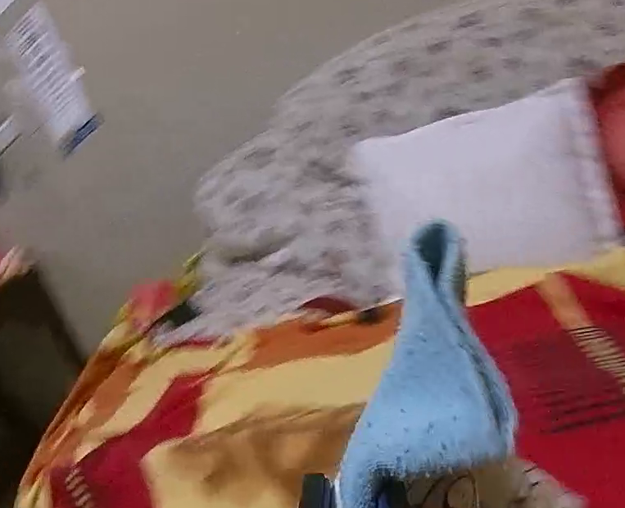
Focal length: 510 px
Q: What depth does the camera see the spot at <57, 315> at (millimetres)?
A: It's about 1703 millimetres away.
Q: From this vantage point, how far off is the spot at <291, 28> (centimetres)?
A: The camera is 117.0 centimetres from the spot at <291, 28>.
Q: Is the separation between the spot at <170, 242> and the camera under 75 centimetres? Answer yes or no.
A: no
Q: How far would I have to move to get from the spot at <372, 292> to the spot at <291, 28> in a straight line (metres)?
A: Around 0.733 metres.
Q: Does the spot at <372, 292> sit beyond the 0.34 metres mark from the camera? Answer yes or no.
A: yes
